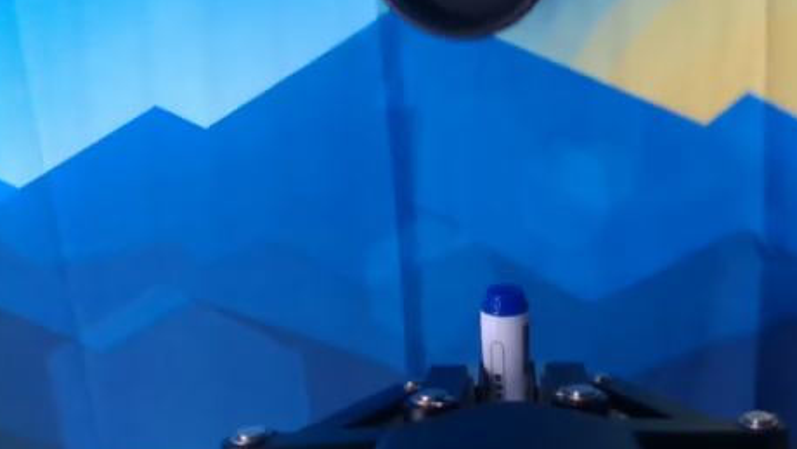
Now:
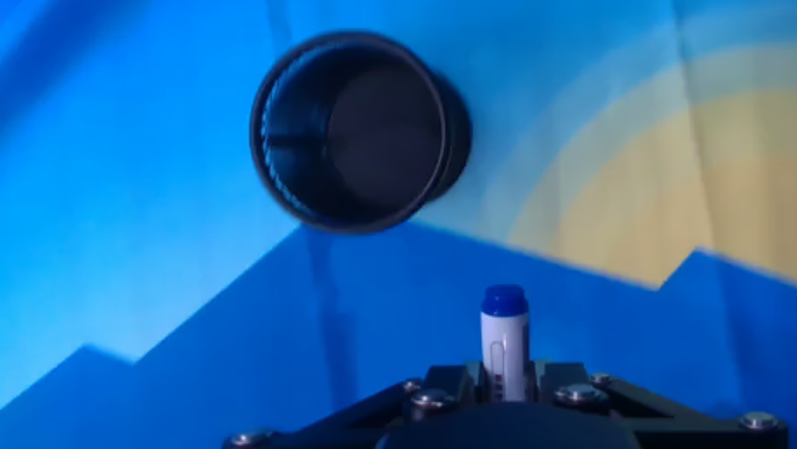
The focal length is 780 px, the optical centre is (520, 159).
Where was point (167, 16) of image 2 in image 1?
out of view
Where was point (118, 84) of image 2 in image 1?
out of view
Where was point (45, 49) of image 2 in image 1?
out of view
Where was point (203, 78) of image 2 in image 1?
out of view
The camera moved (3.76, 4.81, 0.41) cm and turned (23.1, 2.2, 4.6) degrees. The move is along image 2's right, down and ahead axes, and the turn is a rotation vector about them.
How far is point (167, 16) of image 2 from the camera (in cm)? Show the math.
Same point in image 1: out of view, so can't triangulate
Estimated depth ≈ 46.2 cm
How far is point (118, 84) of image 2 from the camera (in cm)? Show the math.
Same point in image 1: out of view, so can't triangulate
Estimated depth ≈ 45.6 cm
